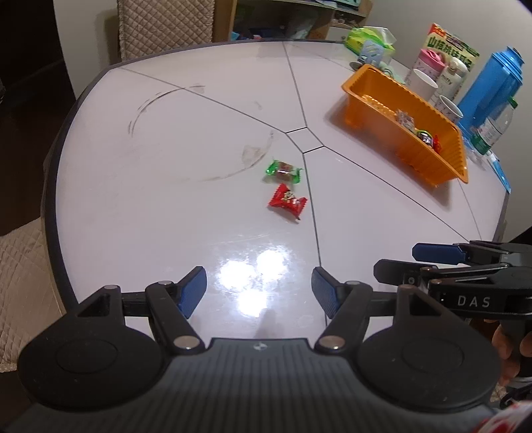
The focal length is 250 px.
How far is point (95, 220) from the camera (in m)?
0.245
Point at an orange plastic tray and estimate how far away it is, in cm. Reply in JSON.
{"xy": [375, 95], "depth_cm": 48.3}
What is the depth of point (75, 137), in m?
0.298
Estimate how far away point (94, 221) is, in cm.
24.3
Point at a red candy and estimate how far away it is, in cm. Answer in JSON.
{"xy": [283, 199], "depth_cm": 28.4}
